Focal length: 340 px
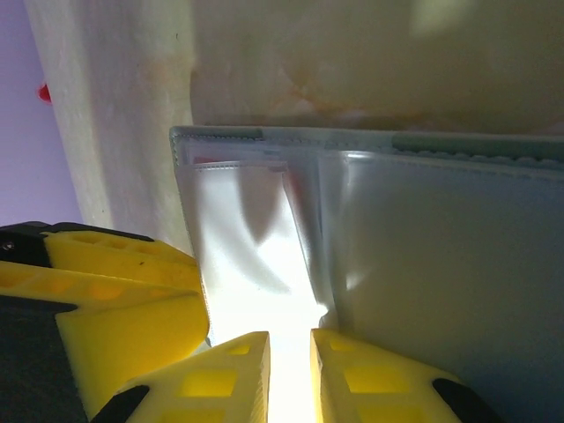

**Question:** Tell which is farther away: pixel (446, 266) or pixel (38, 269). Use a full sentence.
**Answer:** Comparing how far pixel (446, 266) and pixel (38, 269) are from the camera, the farther is pixel (38, 269).

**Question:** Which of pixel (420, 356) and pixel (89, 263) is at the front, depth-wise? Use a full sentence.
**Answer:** Of pixel (420, 356) and pixel (89, 263), the camera is closer to pixel (420, 356).

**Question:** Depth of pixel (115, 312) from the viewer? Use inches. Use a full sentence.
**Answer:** Pixel (115, 312) is at a depth of 3.3 inches.

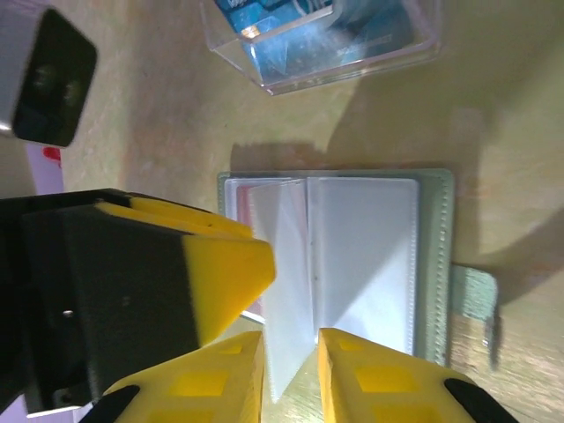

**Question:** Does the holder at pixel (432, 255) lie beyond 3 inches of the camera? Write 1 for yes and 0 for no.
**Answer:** 1

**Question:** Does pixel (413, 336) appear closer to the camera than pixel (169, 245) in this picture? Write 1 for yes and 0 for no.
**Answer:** 0

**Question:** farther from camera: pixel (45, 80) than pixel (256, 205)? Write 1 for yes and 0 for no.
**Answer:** 0

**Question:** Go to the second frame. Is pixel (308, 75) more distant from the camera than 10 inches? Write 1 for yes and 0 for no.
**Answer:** 0

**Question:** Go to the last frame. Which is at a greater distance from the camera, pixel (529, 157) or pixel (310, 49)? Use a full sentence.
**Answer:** When pixel (529, 157) and pixel (310, 49) are compared by camera distance, the farther is pixel (310, 49).

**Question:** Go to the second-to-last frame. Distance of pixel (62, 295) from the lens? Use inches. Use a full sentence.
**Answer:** Seen from the camera, pixel (62, 295) lies at a depth of 3.5 inches.

